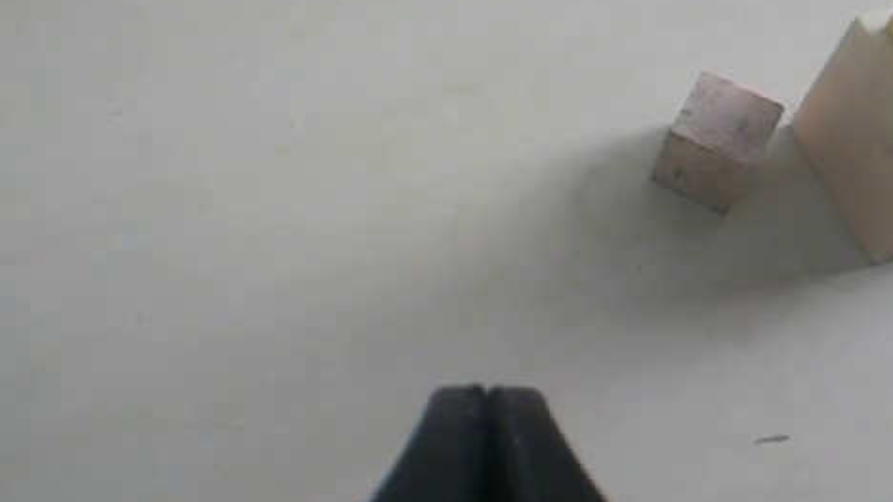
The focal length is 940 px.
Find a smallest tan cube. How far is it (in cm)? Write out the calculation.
Position in the image: (720, 136)
Edge pixels: (689, 197), (741, 91)
Span in pixels = sqrt((741 - 689)**2 + (197 - 91)**2) = 118 px
Actual span ~ 5.2 cm
Distance = focal length * actual span / span in pixels = 940 * 5.2 / 118 = 41.4 cm
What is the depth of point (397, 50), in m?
0.463
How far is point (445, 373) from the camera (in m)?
0.384
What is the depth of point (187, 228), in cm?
40.8
